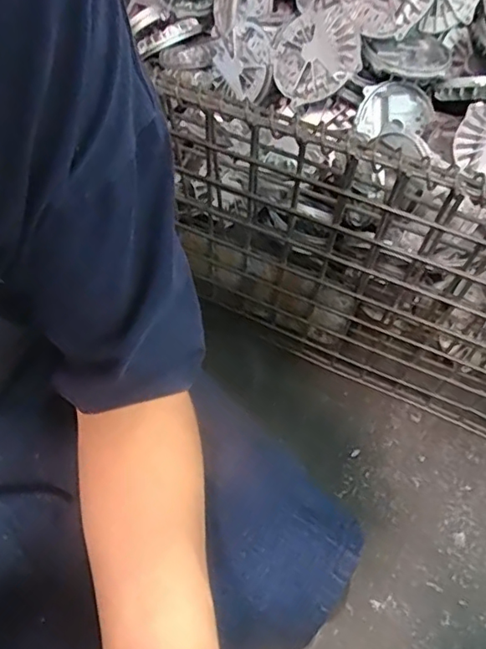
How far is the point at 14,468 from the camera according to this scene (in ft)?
1.434

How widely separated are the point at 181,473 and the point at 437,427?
653 mm

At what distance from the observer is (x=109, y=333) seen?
30.8 cm

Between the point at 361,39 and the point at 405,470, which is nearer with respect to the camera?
the point at 361,39

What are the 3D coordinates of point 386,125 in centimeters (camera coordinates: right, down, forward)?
(17.4, -24.3, 67.9)

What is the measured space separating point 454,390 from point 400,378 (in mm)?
72

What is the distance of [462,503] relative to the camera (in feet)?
2.711

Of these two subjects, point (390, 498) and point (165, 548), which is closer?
point (165, 548)

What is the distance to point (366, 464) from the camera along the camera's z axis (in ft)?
2.832

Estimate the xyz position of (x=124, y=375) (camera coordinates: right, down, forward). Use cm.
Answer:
(-7.1, 3.1, 32.6)

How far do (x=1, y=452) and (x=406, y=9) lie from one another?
2.157ft

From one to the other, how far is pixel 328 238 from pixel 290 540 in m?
0.447

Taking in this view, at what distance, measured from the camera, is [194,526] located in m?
0.309

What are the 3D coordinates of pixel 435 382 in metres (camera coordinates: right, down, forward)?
(0.255, 0.077, 0.731)

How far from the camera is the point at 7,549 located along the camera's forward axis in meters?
0.395

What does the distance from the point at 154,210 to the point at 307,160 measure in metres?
0.304

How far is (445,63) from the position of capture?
691 mm

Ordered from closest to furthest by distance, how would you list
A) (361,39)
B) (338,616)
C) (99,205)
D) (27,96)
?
(27,96), (99,205), (361,39), (338,616)

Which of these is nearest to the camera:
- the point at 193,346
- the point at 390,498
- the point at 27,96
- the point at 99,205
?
the point at 27,96

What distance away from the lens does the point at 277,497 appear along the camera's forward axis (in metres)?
0.367

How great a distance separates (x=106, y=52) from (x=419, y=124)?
1.887 ft

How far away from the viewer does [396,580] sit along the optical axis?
0.778 meters

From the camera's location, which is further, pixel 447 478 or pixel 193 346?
pixel 447 478
